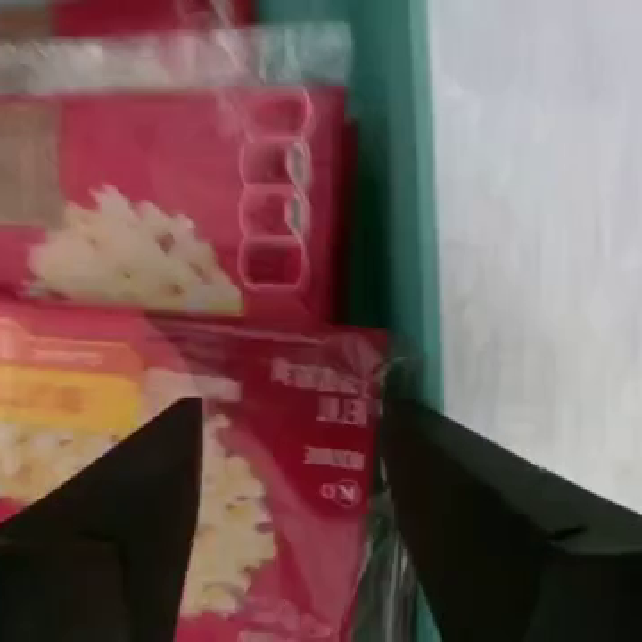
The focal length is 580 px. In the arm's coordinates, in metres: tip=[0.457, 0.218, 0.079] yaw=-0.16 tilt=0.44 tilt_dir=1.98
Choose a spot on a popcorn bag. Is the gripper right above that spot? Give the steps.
Popcorn bag: pixel (111, 195)
Spot straight below the gripper: (302, 427)
Gap right in the picture ≈ -0.040 m
Gap up in the picture ≈ 0.047 m
Picture right, in the arm's axes = (cos(yaw), sin(yaw)) = (cos(-0.16), sin(-0.16)) = (0.987, -0.159)
Picture up, in the arm's axes = (-sin(yaw), cos(yaw)) = (0.159, 0.987)
Move = gap right · picture right + gap up · picture up = -0.040 · (0.987, -0.159) + 0.047 · (0.159, 0.987) = (-0.032, 0.053) m
New position = tip + move = (0.457, 0.218) + (-0.032, 0.053) = (0.425, 0.271) m
Distance to move = √((-0.032)² + 0.053²) = 0.062 m
Lined up (within 0.02 m)? 0.062 ≥ 0.02, so no
